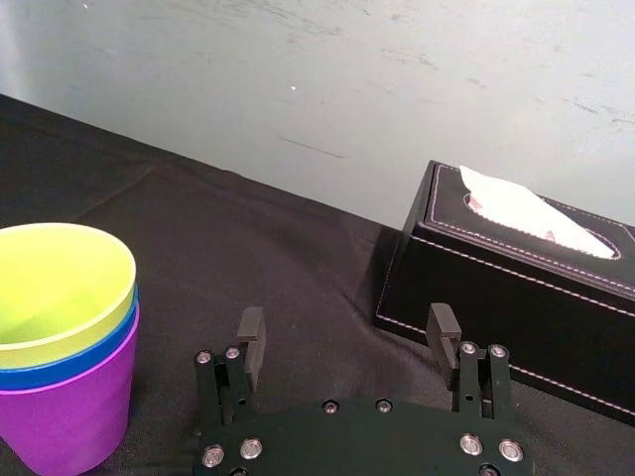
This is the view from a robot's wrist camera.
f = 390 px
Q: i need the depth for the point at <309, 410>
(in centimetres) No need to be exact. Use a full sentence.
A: From where the picture was taken, the point at <309, 410> is about 13 centimetres away.
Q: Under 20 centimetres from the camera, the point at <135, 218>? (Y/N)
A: N.
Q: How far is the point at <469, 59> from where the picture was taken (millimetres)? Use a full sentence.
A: The distance from the camera to the point at <469, 59> is 543 millimetres.
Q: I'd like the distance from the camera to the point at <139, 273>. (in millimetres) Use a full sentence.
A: The point at <139, 273> appears at a camera distance of 287 millimetres.
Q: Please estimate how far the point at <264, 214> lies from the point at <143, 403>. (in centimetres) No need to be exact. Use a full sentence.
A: distance from the point at <264, 214> to the point at <143, 403> is roughly 21 centimetres
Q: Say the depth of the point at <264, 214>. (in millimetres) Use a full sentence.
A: The point at <264, 214> is at a depth of 387 millimetres.
